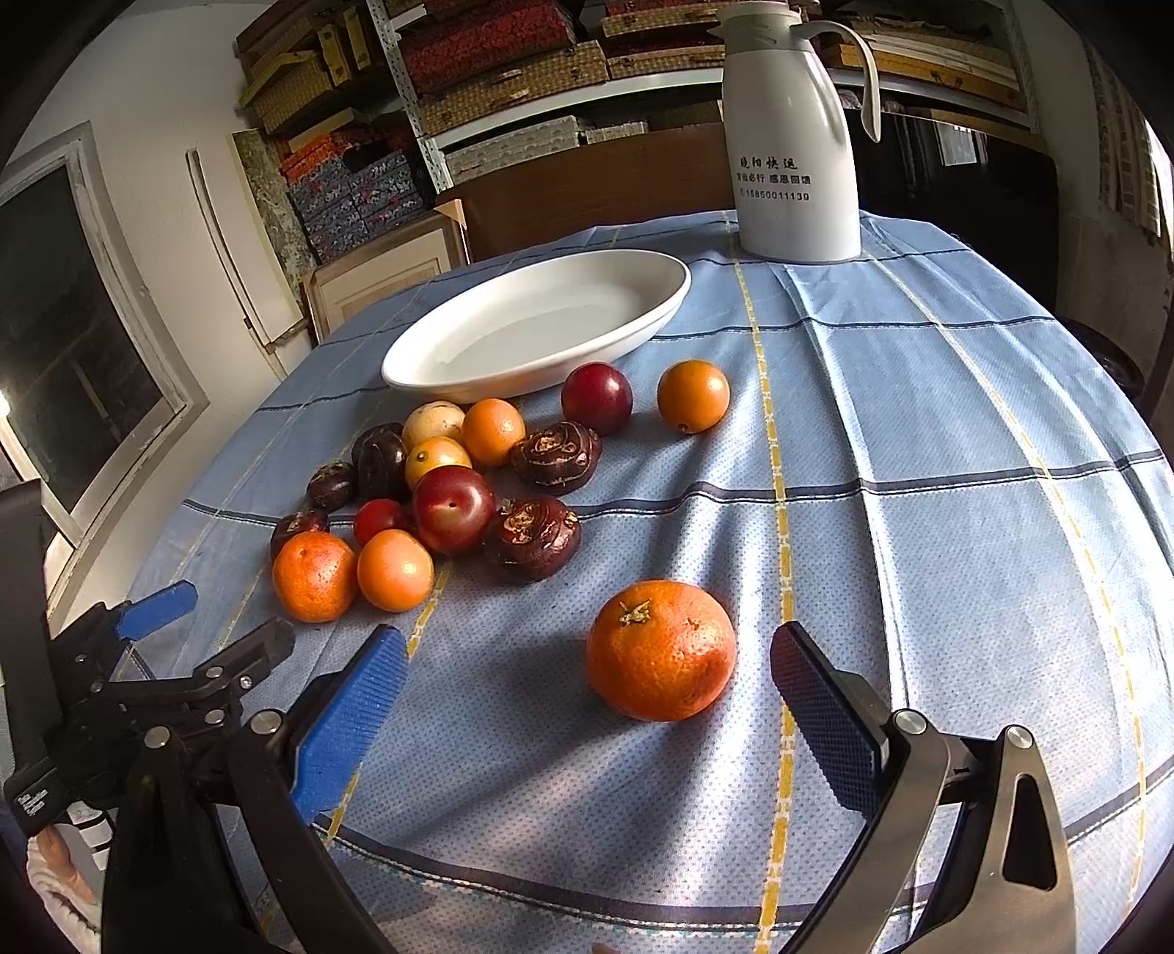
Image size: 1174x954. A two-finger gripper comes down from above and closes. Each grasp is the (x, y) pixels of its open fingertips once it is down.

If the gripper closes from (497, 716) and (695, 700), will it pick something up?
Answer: No

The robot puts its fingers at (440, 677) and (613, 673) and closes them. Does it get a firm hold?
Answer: No

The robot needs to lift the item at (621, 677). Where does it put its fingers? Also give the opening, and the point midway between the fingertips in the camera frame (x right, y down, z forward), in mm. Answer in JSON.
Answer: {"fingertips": [[565, 691], [765, 634]], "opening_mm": 68, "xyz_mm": [24, 54, 138]}

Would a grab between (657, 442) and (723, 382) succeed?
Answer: Yes

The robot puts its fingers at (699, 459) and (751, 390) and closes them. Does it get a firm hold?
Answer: No

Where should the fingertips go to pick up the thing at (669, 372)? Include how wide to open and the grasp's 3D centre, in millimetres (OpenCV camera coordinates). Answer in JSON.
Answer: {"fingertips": [[650, 443], [747, 390]], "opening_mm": 66, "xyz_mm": [57, -43, 225]}

